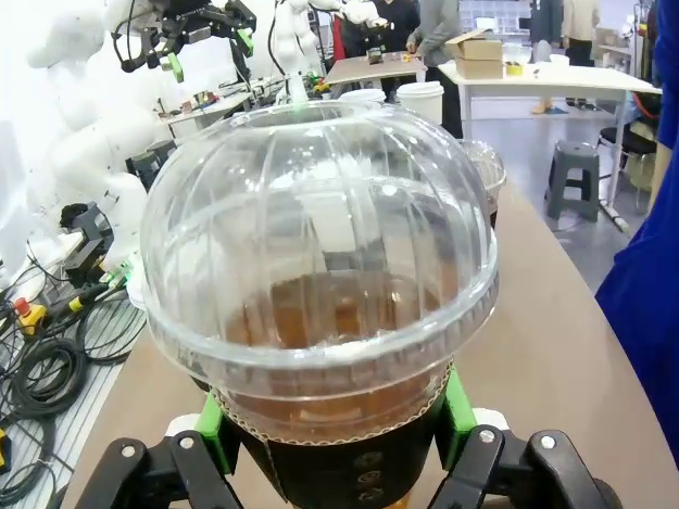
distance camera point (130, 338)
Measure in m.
Its depth is about 0.713 metres.
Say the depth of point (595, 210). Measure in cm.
Estimated at 201.0 centimetres.
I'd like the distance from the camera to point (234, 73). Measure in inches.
94.9 inches from the camera.
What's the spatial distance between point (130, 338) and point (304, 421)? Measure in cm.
I'd say 76.5 centimetres.
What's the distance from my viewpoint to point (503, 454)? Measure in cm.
8.7 centimetres, roughly.
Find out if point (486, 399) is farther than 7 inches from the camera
yes
